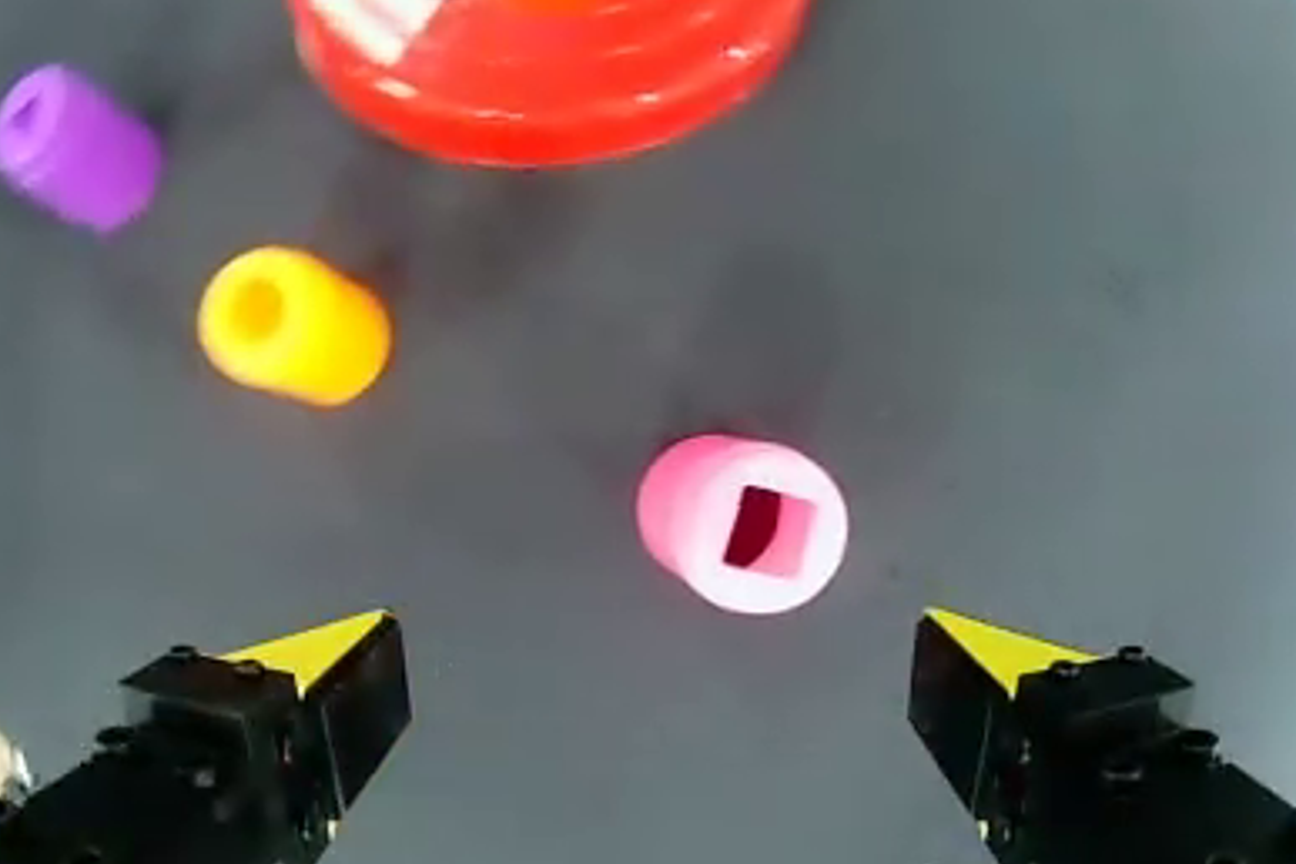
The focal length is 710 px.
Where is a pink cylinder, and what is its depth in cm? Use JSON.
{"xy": [698, 514], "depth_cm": 13.6}
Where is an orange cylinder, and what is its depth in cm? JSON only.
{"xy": [296, 329], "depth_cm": 12.8}
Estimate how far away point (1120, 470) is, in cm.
21.4
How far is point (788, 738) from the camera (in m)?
0.19
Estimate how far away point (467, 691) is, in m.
0.18
